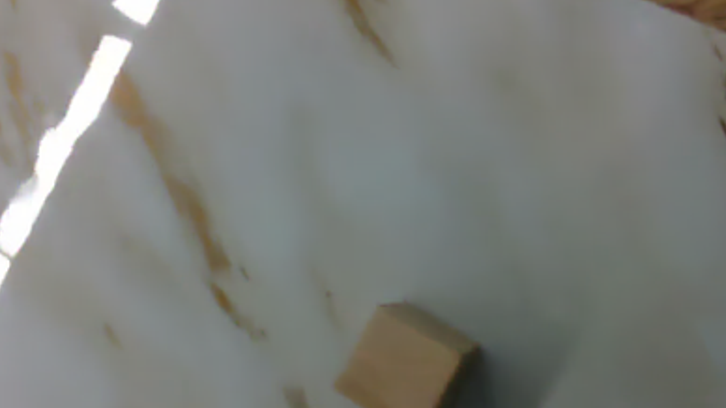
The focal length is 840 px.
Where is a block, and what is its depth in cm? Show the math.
Location: (414, 352)
Edge pixels: (360, 339), (449, 392)
Apparent size = sqrt((449 - 360)^2 + (392 - 339)^2) = 104 px
Real size: about 3.1 cm
Depth = focal length * real size / apparent size = 840 * 3.1 / 104 = 25.0 cm
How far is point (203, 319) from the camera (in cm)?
30.6
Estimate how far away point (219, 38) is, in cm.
30.7
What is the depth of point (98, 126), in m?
0.32
